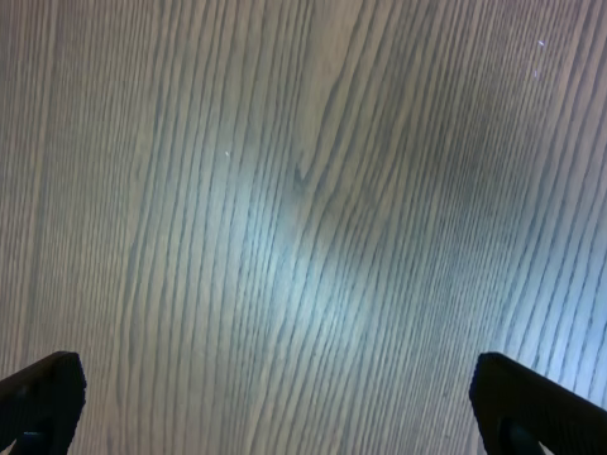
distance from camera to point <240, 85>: 29.5 cm
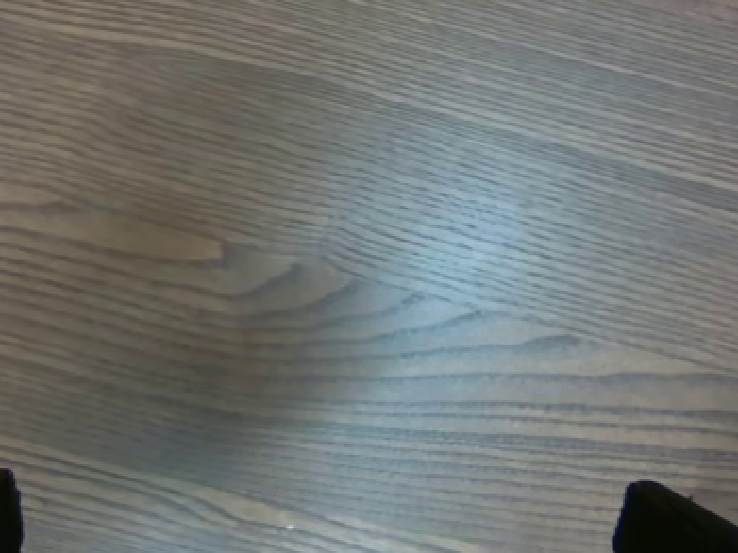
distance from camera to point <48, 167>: 29.0 cm
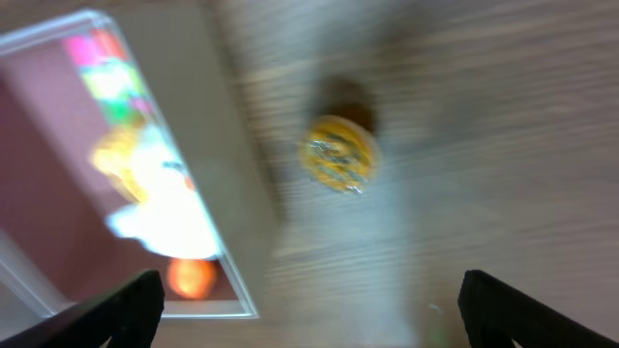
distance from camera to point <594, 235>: 23.6 cm
